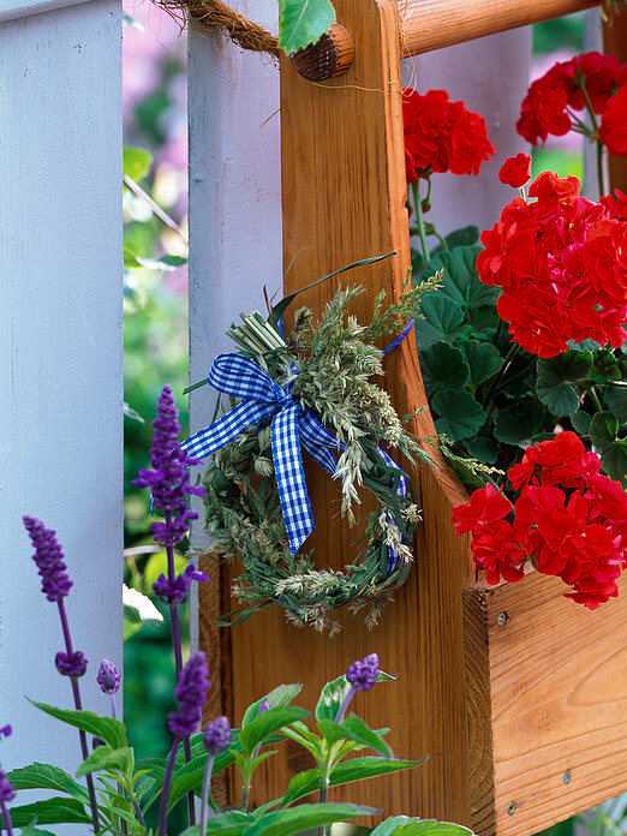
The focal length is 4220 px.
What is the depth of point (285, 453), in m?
2.15
